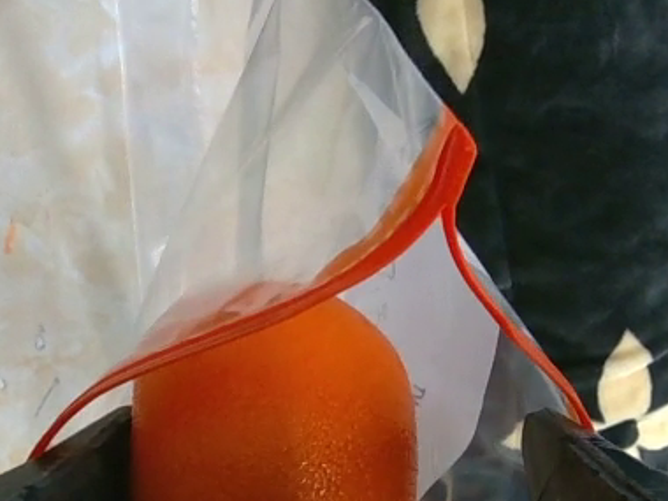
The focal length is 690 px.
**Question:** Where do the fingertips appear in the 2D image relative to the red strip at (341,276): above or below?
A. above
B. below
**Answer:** B.

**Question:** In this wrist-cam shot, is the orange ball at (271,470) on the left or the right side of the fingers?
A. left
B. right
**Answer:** A.

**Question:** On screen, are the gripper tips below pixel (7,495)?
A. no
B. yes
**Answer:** A.

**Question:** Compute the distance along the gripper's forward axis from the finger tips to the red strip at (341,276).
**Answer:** 1.0 cm

